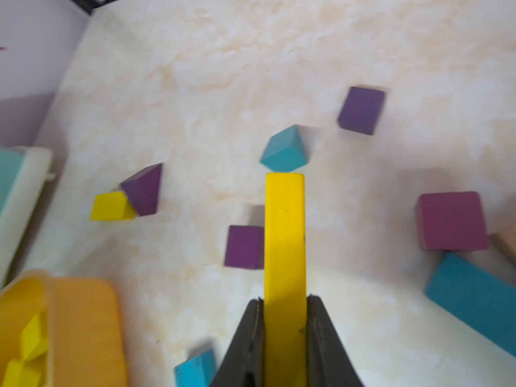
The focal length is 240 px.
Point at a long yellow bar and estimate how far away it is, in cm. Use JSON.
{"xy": [284, 232], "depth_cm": 8.7}
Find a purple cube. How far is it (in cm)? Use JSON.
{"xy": [359, 115], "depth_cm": 19.0}
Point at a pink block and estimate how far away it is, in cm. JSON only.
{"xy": [451, 223], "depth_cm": 13.3}
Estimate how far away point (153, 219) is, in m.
0.27
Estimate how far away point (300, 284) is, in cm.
8.4
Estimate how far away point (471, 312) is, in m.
0.13
